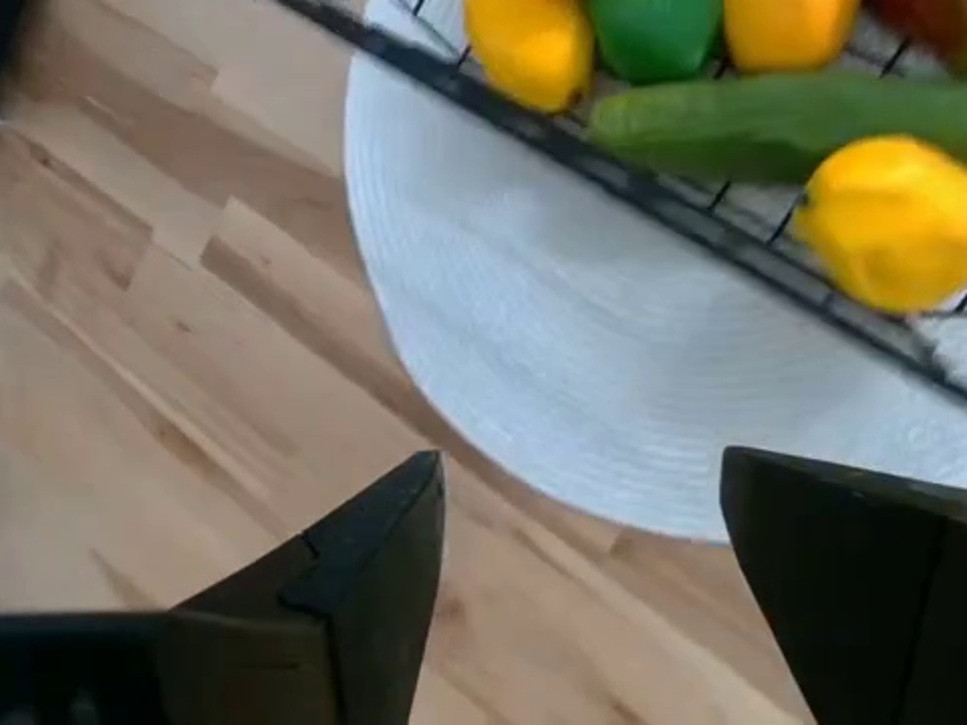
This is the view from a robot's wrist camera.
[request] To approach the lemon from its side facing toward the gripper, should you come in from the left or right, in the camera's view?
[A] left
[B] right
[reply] [A]
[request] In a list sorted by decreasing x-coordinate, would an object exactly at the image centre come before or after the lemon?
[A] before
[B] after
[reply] [B]
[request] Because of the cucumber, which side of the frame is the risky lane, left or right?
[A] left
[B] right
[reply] [B]
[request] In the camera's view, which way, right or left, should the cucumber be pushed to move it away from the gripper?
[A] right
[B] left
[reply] [A]
